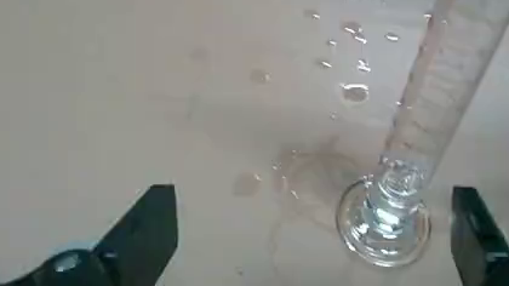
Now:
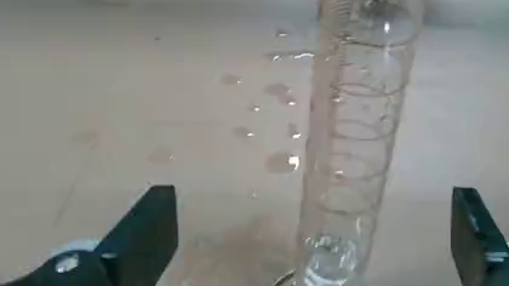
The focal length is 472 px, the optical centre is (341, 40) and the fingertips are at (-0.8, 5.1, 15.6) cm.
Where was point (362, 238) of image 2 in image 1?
[428, 164]
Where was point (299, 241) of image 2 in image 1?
[380, 161]
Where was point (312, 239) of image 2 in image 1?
[388, 160]
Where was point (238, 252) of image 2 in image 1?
[322, 159]
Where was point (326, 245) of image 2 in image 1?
[398, 165]
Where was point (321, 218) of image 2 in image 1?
[398, 148]
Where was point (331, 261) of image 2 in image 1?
[399, 177]
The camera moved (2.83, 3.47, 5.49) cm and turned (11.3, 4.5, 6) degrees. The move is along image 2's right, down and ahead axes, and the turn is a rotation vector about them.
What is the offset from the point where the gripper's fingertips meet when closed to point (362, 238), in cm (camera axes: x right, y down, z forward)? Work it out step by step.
Same point in image 1: (428, 164)
Lens distortion: small
With the camera's turn undone = (428, 164) rotated by (-11.3, -4.5, -6) degrees = (413, 259)
Shift in x = 413 − 362 = 51 px
Pixels from centre = 413 − 341 = 72 px
Depth = (focal length × move right − pixels from centre × move ahead) ÷ shift = (472 × 2.83 − 72 × 5.49) ÷ 51 = (1335.76 − 395.28) ÷ 51 = 940.48 ÷ 51 = 18.4 cm
Right of the camera = (x − centre x) × depth ÷ focal length = (362 − 341) × 18.4 ÷ 472 = 0.8 cm
Down from the camera = (y − centre y) × depth ÷ focal length = (238 − 40) × 18.4 ÷ 472 = 7.7 cm
From the fingertips = (right, down, depth) − fingertips = (0.8, 7.7, 18.4) − (-0.8, 5.1, 15.6) = (1.6, 2.6, 2.8) cm
Between the fingers? no
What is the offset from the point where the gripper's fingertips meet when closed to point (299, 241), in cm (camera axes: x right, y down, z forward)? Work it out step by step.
Same point in image 1: (380, 161)
Lens distortion: small
With the camera's turn undone = (380, 161) rotated by (-11.3, -4.5, -6) degrees = (363, 263)
Shift in x = 363 − 299 = 64 px
Pixels from centre = 363 − 341 = 22 px
Depth = (focal length × move right − pixels from centre × move ahead) ÷ shift = (472 × 2.83 − 22 × 5.49) ÷ 64 = (1335.76 − 120.78) ÷ 64 = 1214.98 ÷ 64 = 19.0 cm
Right of the camera = (x − centre x) × depth ÷ focal length = (299 − 341) × 19.0 ÷ 472 = -1.7 cm
Down from the camera = (y − centre y) × depth ÷ focal length = (241 − 40) × 19.0 ÷ 472 = 8.1 cm
From the fingertips = (right, down, depth) − fingertips = (-1.7, 8.1, 19.0) − (-0.8, 5.1, 15.6) = (-0.9, 3.0, 3.4) cm
Between the fingers? no
